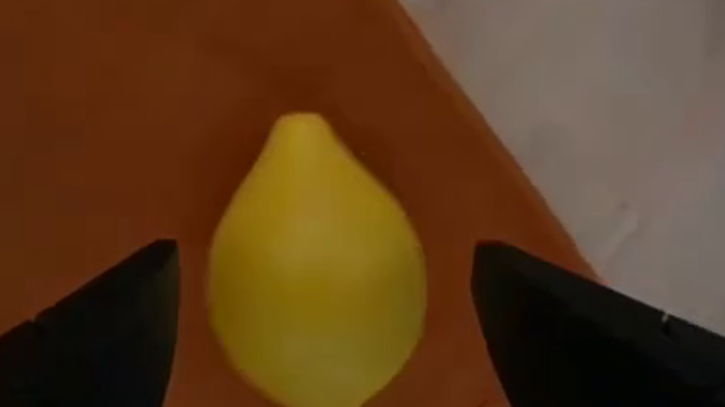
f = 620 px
Estimate the real-world distance between point (64, 117) and point (622, 339).

The Euclidean distance from point (64, 117) to point (622, 339) measures 11.1 centimetres.

From where the camera stands, is point (622, 339) or point (64, 117) closer?

Of point (622, 339) and point (64, 117), the lower depth value goes to point (622, 339).

Order point (295, 402) and point (593, 27) by distance to the camera: which is closest?

When point (295, 402) and point (593, 27) are compared by distance to the camera, the closer is point (295, 402).

